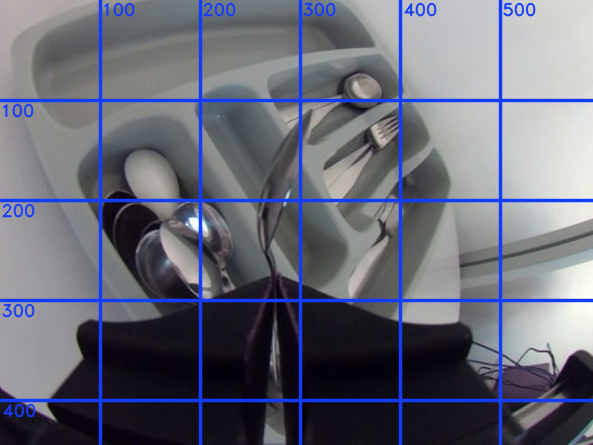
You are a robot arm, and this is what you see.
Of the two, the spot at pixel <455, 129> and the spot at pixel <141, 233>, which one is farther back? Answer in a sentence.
The spot at pixel <455, 129> lies farther out.
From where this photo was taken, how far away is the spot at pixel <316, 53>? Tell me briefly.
Roughly 19.3 cm from the viewpoint.
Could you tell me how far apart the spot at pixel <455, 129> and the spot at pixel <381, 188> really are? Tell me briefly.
About 42.9 cm.
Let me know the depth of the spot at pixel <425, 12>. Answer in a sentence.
It's roughly 40.5 cm from the lens.
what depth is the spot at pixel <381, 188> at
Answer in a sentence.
Its depth is about 25.7 cm.
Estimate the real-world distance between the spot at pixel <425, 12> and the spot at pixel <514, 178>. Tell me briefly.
About 41.8 cm, straight-line.
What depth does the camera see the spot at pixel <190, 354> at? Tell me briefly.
3.9 cm from the camera.
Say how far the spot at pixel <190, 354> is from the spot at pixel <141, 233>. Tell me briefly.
Approximately 9.4 cm.
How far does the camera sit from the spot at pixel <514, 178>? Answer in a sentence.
Its depth is about 51.0 cm.
